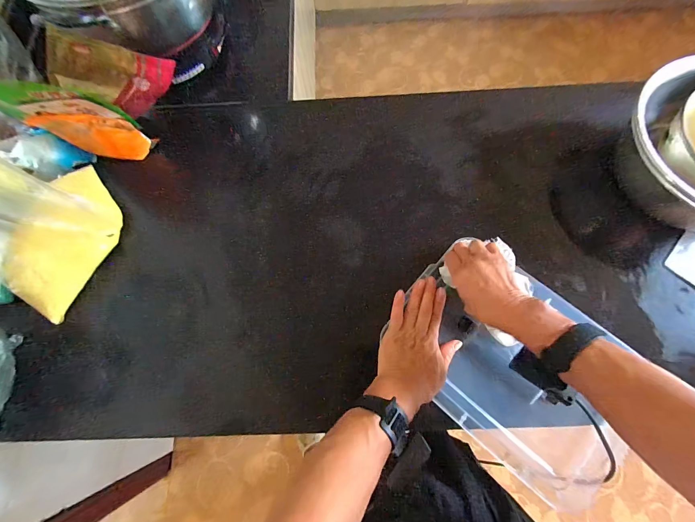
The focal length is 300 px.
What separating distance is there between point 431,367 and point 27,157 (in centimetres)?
72.2

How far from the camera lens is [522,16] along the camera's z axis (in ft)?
4.893

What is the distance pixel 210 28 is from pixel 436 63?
1180 millimetres

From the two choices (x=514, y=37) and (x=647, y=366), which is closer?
(x=647, y=366)

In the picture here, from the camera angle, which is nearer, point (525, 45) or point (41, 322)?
point (41, 322)

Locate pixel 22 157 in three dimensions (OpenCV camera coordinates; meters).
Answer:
(-0.530, -0.168, 0.494)

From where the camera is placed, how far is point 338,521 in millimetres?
251

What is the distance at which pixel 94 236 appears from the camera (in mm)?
506

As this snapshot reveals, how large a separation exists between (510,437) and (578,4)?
194.0cm

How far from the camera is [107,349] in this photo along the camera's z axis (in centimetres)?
58.1

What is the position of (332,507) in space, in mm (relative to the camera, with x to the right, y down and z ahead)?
(-13, 205, 252)

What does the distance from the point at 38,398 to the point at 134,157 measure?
16.53 inches

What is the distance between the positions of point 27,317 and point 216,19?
63.3 centimetres

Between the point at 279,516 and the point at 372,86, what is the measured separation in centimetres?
164.6

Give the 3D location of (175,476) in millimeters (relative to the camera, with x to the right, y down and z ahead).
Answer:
(-623, 781, 1097)

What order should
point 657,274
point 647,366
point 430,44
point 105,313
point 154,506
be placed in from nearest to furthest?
1. point 647,366
2. point 657,274
3. point 105,313
4. point 154,506
5. point 430,44

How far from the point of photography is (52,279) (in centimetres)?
47.5

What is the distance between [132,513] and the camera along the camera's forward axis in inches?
41.10

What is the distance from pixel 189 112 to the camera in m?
0.630

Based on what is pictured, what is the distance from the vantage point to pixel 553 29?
147.2 cm

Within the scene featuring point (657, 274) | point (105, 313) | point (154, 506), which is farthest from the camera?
point (154, 506)

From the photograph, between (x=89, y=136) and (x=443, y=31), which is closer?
(x=89, y=136)

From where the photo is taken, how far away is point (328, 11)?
4.950 feet
